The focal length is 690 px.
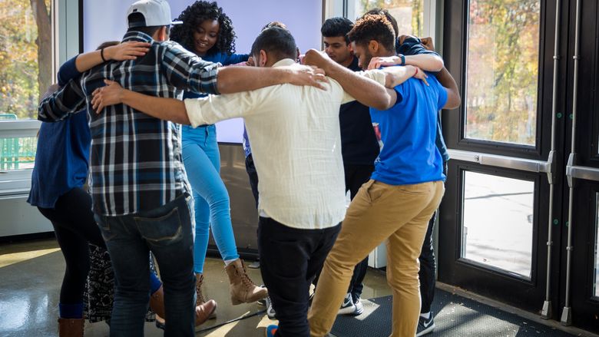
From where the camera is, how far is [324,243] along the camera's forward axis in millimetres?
2332

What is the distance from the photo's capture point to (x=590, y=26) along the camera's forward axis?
325 cm

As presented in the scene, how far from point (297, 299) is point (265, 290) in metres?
1.13

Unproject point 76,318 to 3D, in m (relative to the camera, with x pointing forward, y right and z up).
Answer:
(3.06, -0.99, -0.66)

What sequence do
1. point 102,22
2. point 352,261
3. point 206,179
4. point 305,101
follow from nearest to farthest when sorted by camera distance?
point 305,101 → point 352,261 → point 206,179 → point 102,22

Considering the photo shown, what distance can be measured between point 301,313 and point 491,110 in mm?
2050

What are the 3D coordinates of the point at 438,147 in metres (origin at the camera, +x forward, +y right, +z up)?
(3.11, 0.63, 0.10)

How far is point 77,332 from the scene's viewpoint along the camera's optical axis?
3068 millimetres

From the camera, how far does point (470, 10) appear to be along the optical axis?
394 centimetres

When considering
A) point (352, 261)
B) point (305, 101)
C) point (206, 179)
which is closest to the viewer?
point (305, 101)

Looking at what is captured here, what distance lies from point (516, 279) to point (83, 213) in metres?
2.29

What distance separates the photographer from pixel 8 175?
17.1 ft

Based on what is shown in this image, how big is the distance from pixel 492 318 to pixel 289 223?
5.97 ft

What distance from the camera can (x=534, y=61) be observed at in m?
3.58

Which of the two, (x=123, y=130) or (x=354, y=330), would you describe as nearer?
(x=123, y=130)

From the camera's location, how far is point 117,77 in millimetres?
2301

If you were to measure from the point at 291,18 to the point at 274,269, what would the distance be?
2.45m

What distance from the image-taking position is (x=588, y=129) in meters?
3.31

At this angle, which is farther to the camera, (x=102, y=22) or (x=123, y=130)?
(x=102, y=22)

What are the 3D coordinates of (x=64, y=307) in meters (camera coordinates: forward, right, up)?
(3.04, -1.04, -0.61)

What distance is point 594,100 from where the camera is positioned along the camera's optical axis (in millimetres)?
3264

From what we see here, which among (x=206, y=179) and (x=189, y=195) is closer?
(x=189, y=195)

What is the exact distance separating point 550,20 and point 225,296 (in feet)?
7.49
